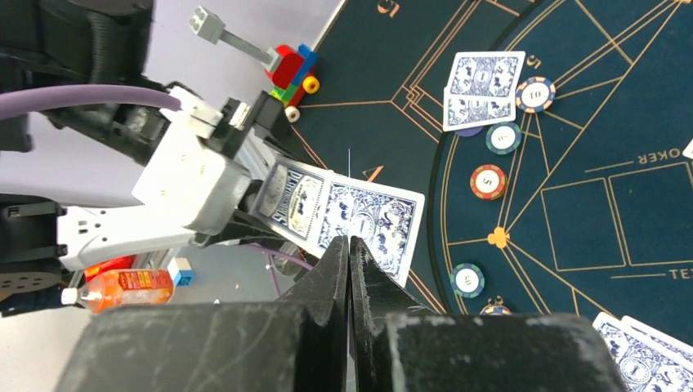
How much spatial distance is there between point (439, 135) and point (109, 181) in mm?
604

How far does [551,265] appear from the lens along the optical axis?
14.81 inches

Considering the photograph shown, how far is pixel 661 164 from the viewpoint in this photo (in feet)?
1.083

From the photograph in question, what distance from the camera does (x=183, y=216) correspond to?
17.5 centimetres

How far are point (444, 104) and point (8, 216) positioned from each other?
0.490m

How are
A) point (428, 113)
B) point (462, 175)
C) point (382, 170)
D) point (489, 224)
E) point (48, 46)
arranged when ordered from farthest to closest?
point (382, 170), point (428, 113), point (462, 175), point (489, 224), point (48, 46)

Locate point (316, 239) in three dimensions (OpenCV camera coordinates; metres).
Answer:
(-0.028, 0.030, 0.275)

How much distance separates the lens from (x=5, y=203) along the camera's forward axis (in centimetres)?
33.7

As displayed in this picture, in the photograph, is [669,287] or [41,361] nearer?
[669,287]

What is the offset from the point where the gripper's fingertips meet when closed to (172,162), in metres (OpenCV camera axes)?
(-0.091, -0.046, 0.032)

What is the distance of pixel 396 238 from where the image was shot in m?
0.231

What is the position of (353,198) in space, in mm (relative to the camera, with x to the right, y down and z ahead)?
(0, -2, 259)

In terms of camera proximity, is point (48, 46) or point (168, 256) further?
point (168, 256)

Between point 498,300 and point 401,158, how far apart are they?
226 mm

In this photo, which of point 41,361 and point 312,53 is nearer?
point 312,53

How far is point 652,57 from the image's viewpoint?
34.5 cm

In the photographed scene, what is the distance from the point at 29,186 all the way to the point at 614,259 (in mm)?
839

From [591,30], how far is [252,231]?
0.410m

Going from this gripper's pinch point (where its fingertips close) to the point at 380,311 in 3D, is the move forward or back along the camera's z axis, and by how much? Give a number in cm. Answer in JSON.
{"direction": "back", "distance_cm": 7.4}

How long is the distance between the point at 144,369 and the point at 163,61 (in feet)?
2.213

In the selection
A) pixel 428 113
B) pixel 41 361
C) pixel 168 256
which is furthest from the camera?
pixel 41 361

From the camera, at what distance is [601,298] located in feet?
1.136

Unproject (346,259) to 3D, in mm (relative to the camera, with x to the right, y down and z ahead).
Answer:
(-2, 19, 114)

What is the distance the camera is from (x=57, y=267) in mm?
370

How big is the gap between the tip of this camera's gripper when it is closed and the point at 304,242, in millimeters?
141

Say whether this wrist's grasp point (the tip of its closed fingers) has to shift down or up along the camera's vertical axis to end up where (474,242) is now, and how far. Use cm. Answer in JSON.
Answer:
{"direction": "down", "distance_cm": 2.5}

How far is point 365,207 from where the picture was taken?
25.1 cm
